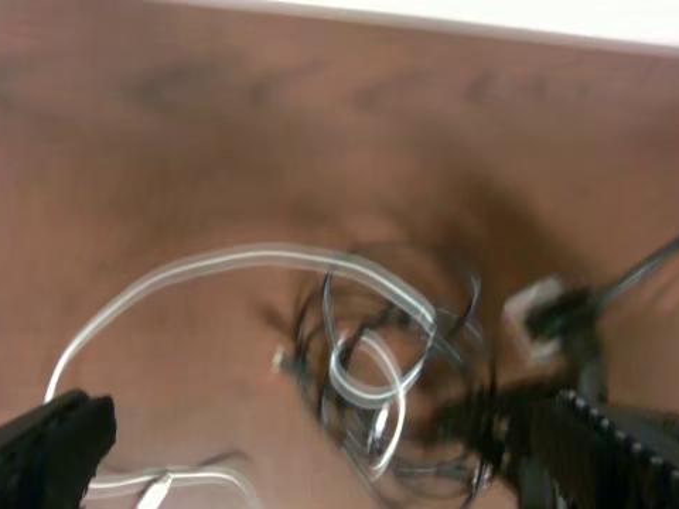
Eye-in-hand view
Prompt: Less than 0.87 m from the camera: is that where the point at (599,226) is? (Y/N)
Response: Y

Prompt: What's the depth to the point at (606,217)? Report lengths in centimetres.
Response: ~51.9 cm

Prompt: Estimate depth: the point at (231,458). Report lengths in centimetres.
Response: ~32.0 cm

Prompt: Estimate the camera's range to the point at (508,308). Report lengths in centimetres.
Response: ~43.8 cm

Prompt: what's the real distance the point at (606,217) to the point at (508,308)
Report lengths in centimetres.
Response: ~18.5 cm

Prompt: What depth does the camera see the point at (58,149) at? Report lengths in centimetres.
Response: ~33.3 cm

